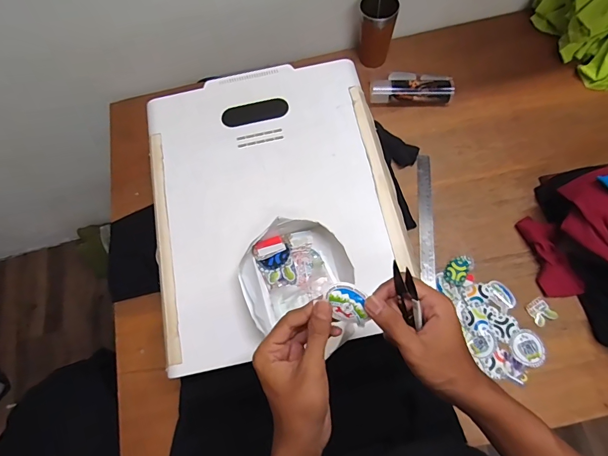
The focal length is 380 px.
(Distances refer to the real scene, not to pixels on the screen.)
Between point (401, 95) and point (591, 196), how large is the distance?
0.421 m

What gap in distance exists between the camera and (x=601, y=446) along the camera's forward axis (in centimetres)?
130.8

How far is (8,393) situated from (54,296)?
398mm

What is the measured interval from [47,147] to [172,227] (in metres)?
1.613

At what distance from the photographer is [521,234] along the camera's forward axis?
0.748 metres

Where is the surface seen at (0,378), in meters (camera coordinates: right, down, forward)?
(-1.233, 0.611, 1.526)

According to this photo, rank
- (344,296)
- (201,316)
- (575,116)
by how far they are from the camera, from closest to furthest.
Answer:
(344,296), (201,316), (575,116)

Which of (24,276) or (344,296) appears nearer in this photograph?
(344,296)

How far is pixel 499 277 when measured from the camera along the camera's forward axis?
73.4cm

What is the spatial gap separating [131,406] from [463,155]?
827 millimetres

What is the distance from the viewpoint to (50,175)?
1808 millimetres

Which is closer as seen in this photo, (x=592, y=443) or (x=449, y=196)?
(x=449, y=196)

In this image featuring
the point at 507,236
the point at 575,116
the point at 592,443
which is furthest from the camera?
the point at 592,443

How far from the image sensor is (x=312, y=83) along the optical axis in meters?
0.699

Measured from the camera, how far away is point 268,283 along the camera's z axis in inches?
22.58

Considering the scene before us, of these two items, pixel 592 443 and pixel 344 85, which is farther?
pixel 592 443

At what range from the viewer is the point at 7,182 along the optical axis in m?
1.701

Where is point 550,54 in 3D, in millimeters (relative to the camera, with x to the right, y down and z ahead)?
(586, -412, 895)

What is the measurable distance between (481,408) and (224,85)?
66.1 centimetres

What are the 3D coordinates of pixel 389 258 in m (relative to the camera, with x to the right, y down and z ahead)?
(0.133, 0.047, 0.586)

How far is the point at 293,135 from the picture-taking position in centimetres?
67.0

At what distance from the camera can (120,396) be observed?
691 mm

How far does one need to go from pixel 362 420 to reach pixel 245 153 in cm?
46.0
